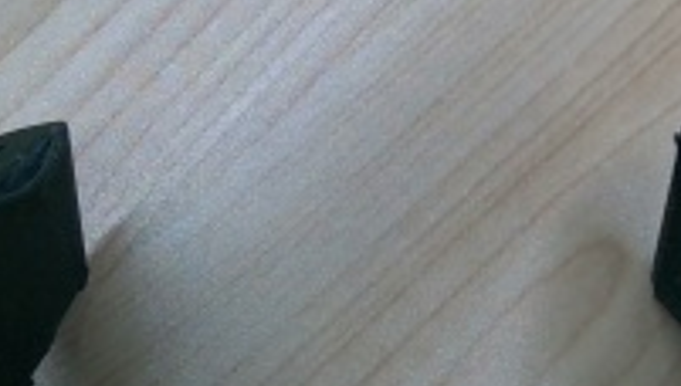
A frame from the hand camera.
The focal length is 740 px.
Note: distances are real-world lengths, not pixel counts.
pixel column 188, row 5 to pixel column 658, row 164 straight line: 0.079 meters
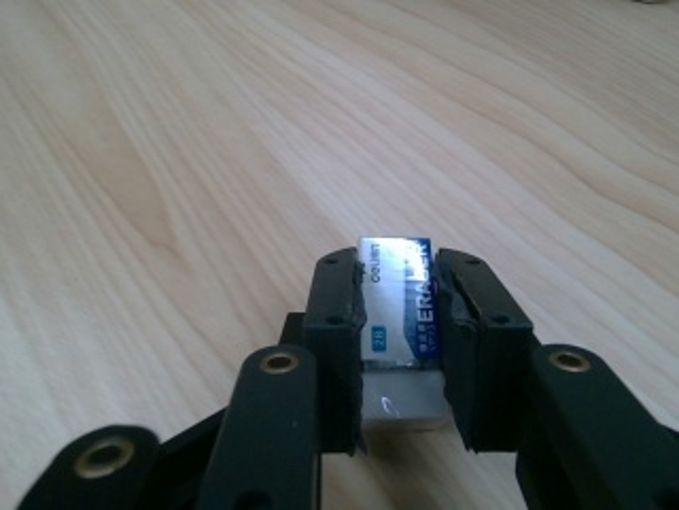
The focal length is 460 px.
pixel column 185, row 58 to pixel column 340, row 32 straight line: 0.056 meters
